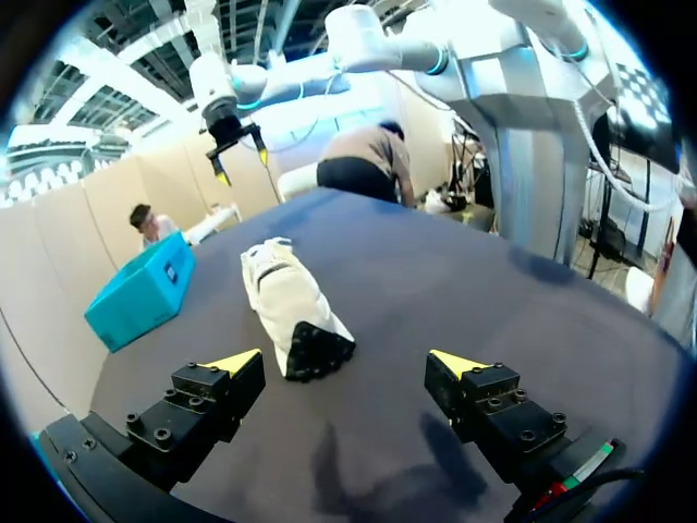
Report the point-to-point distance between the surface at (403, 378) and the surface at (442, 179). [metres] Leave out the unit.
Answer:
3.19
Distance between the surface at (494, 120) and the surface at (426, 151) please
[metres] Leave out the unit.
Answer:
2.38
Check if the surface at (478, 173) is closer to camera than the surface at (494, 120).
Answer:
no
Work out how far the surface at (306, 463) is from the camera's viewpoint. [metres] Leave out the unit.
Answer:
0.15
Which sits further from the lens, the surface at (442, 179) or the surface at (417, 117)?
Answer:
surface at (442, 179)
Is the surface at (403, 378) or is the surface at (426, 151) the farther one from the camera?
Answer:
surface at (426, 151)
